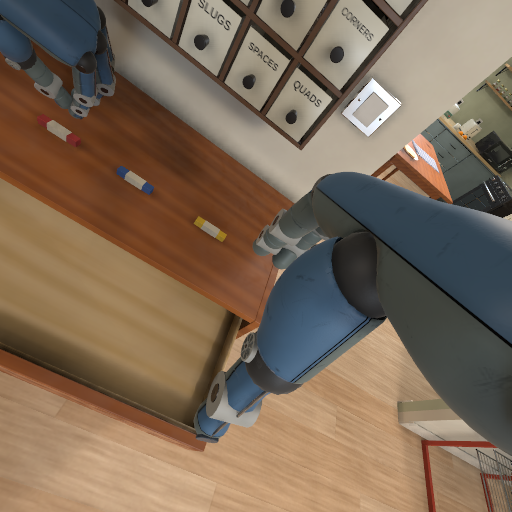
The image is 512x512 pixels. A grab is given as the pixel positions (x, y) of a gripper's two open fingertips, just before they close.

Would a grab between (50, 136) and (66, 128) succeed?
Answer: Yes

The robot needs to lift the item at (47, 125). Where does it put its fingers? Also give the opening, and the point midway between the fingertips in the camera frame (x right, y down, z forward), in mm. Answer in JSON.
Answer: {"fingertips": [[34, 116], [82, 148]], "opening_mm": 89, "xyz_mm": [-357, -224, 493]}

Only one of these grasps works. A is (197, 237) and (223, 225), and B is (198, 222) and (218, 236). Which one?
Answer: A

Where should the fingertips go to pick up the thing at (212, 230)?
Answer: [[196, 235], [220, 225]]

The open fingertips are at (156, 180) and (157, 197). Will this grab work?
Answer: No

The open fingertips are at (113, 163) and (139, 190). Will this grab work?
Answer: No

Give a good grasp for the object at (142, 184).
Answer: [[116, 184], [153, 181]]

